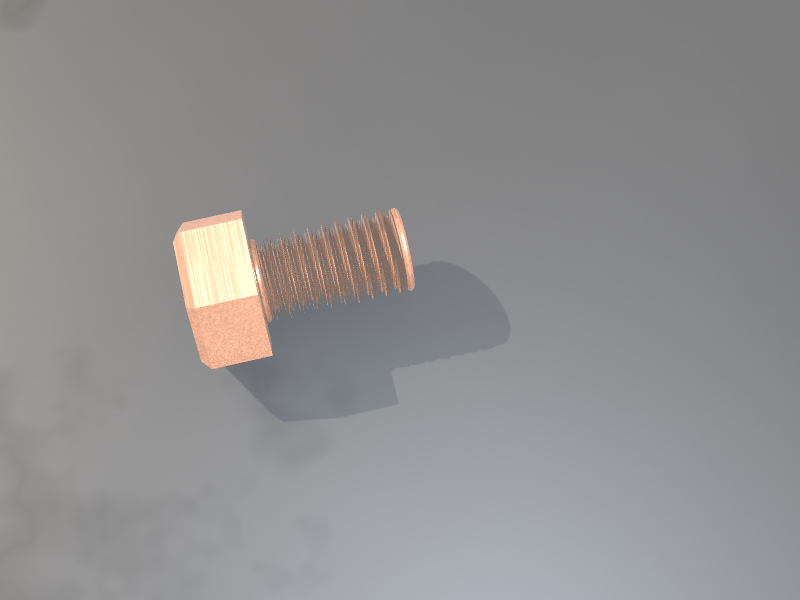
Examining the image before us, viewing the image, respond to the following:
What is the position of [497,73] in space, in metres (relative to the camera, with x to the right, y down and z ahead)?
(0.024, -0.057, 0.365)

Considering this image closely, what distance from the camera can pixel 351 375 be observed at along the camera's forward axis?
0.34 metres

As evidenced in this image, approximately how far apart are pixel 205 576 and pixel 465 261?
0.10 m

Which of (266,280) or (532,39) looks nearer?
(266,280)

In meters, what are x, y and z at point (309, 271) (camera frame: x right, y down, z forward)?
(-0.020, -0.006, 0.323)

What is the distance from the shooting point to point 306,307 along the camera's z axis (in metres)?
0.33

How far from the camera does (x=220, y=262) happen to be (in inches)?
12.40

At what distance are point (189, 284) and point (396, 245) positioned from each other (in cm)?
4.7

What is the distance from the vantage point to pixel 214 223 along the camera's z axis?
320 mm

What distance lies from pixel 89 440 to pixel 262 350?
47mm

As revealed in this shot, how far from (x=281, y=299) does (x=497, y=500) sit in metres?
0.07

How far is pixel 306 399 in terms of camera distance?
0.34m

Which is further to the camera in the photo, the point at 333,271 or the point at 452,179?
the point at 452,179

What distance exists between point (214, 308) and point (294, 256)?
0.079ft

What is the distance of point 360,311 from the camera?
0.34 metres

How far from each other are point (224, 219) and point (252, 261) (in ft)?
0.04

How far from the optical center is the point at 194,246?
0.32m

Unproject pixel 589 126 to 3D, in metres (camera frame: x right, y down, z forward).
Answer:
(0.047, -0.043, 0.360)

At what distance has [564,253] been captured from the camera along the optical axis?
349 mm

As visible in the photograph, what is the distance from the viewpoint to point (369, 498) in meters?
0.33
